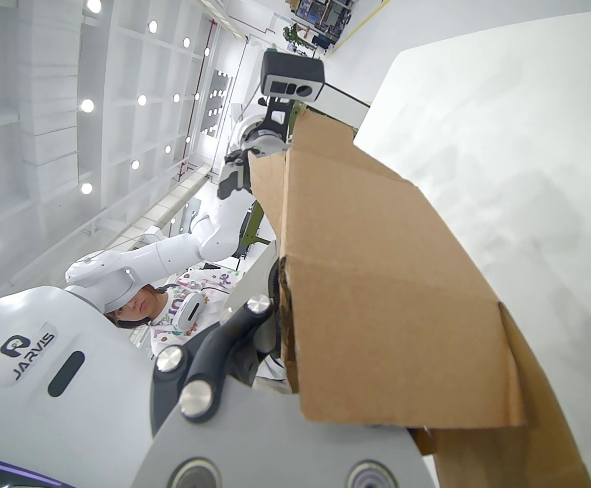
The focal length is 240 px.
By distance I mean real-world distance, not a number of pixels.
**Give me the direct distance from the spot at pixel (42, 204) to the spot at pixel (120, 332).**
The distance is about 495 centimeters.

**What is the depth value of the spot at pixel (368, 256)?**
I'd say 7 centimeters.

**Along the optical axis, what's the offset from the spot at pixel (76, 159) to the spot at pixel (251, 38)?**
Depth difference is 63 centimeters.

**So how far away from us is the spot at pixel (75, 141) in this picture?**
The depth is 369 centimeters.

**How far from the camera would you say the spot at pixel (120, 332) is?**
It's roughly 44 centimeters from the lens.

**What distance is the spot at pixel (42, 204) from the camera at?**
It's about 351 centimeters away.

**Could you estimate how far the spot at pixel (112, 166) is from the camera?**
Maybe 442 centimeters.

